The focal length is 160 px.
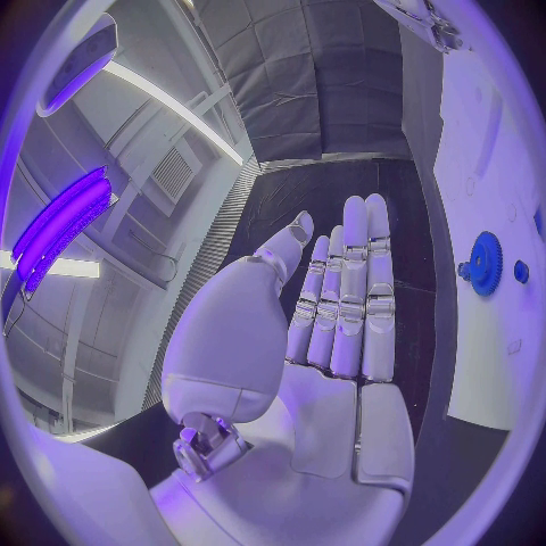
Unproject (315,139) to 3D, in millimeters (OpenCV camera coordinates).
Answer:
(321, -865, 1025)

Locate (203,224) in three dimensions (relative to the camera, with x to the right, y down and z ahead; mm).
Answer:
(-770, -428, 1501)

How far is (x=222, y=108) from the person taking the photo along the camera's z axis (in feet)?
6.093

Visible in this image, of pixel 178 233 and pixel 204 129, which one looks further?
pixel 178 233

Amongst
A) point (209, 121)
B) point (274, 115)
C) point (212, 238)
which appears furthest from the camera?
point (209, 121)

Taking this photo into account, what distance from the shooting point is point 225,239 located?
48.61 inches

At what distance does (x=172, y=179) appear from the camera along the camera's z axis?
1.430 metres

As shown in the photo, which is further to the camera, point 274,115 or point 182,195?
point 182,195

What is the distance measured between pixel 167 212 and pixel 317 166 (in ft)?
5.476

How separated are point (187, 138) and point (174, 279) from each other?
146.3 centimetres

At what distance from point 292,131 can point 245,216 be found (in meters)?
0.700

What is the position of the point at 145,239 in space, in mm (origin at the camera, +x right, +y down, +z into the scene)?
(-1482, -322, 1363)

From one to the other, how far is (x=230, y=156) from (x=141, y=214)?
1.179 metres

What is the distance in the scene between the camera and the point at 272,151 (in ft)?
4.123

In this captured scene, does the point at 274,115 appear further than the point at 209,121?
No

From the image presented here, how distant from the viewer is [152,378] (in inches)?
39.71

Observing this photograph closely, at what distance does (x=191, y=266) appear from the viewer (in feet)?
4.272

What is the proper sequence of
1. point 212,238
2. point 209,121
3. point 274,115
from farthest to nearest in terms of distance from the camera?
point 209,121
point 212,238
point 274,115

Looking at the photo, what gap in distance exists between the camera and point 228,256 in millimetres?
1144

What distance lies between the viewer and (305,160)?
4.024 feet

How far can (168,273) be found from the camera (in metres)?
1.394

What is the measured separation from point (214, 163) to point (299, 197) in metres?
1.624

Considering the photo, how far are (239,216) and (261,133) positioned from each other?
640mm
